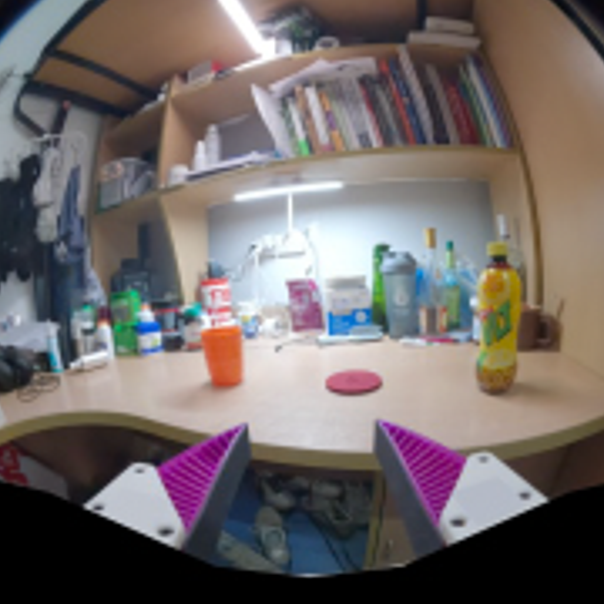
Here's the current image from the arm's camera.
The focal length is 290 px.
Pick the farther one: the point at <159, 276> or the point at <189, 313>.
the point at <159, 276>
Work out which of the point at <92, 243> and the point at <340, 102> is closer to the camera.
the point at <340, 102>
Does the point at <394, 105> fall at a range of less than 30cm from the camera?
no
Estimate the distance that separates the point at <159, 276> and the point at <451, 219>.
about 107.8cm
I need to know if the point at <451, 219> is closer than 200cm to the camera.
yes
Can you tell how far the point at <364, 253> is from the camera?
about 101.2cm
